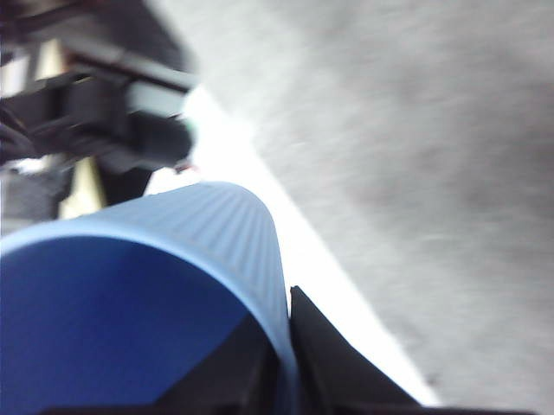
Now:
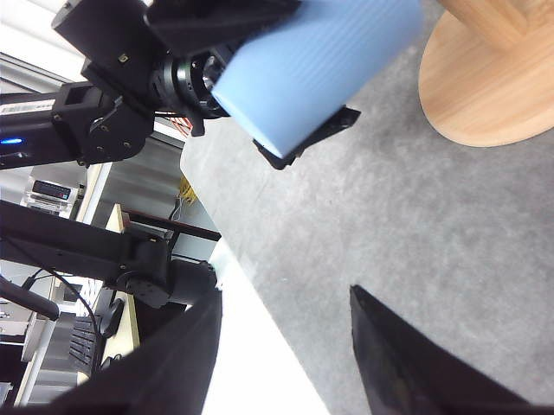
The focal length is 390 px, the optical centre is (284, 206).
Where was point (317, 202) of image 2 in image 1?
[354, 32]
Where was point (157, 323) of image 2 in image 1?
[124, 184]
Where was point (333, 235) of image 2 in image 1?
[383, 84]
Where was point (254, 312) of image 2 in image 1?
[255, 184]
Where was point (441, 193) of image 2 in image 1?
out of view
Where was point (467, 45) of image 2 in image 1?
out of view
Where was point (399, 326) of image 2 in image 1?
on the gripper
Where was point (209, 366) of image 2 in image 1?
on the gripper
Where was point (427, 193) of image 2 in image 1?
out of view
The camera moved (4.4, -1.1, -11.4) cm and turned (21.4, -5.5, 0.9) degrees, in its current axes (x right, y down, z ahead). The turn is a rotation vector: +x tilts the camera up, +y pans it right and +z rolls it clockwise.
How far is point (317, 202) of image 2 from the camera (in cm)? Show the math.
Match in image 1: (354, 32)
Lens distortion: small
Without the rotation = (354, 32) rotated by (-21.4, 5.5, -0.9) degrees = (384, 185)
Disparity in x = 384 − 317 = 67 px
Pixels from centre = 384 − 284 = 100 px
Depth = (focal length × move right − pixels from centre × move ahead) / disparity = (390 × 4.4 − 100 × (-11.4)) / 67 = (1716 − (-1140)) / 67 = 2856 / 67 = 42.6 cm
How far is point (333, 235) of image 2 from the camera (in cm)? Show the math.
Match in image 1: (383, 84)
Lens distortion: small
Without the rotation = (383, 84) rotated by (-21.4, 5.5, -0.9) degrees = (418, 231)
Disparity in x = 418 − 333 = 85 px
Pixels from centre = 418 − 284 = 134 px
Depth = (focal length × move right − pixels from centre × move ahead) / disparity = (390 × 4.4 − 134 × (-11.4)) / 85 = (1716 − (-1527.6)) / 85 = 3243.6 / 85 = 38.2 cm
